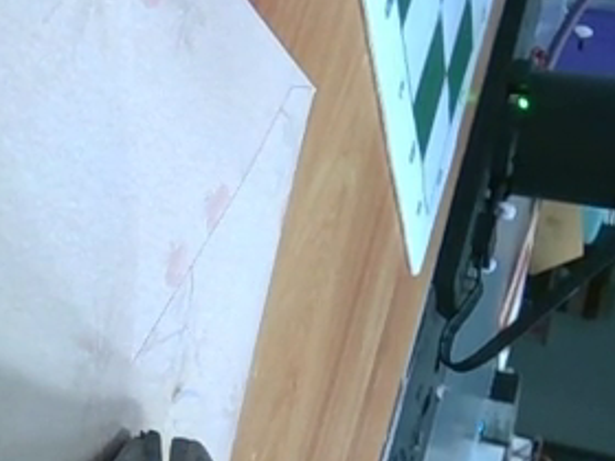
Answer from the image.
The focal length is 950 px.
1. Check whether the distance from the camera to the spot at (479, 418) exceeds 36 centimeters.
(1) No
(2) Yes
(2)
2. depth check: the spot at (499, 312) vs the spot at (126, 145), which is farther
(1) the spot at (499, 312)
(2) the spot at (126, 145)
(1)
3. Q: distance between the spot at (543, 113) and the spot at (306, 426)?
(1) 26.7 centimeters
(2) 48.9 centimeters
(1)
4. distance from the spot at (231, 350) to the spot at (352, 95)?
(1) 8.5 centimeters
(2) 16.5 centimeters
(1)
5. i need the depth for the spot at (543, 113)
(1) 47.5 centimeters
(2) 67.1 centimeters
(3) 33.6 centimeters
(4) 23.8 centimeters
(1)
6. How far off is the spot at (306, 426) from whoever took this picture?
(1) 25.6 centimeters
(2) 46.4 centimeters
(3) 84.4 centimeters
(1)
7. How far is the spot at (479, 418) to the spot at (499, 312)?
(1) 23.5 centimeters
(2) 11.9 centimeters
(1)
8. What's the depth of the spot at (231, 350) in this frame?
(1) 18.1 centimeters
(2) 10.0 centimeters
(1)
